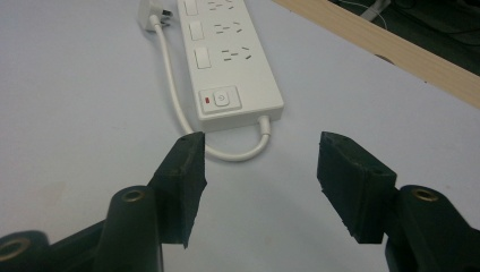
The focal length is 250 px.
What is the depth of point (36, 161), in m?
0.22
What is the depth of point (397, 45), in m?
0.36
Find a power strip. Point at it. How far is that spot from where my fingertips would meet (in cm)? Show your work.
Where the fingertips would meet: at (259, 150), depth ≈ 11.2 cm
Power strip: at (237, 94), depth ≈ 24.1 cm
Ahead = object depth − fingertip depth = 24.1 − 11.2 = 12.9 cm
Right of the fingertips ≈ -1.1 cm
Down from the fingertips ≈ -4.7 cm
Straight-line distance = √(ahead² + right² + down²) = √(12.9² + (-1.1)² + (-4.7)²) = 13.8 cm
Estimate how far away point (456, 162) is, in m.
0.25
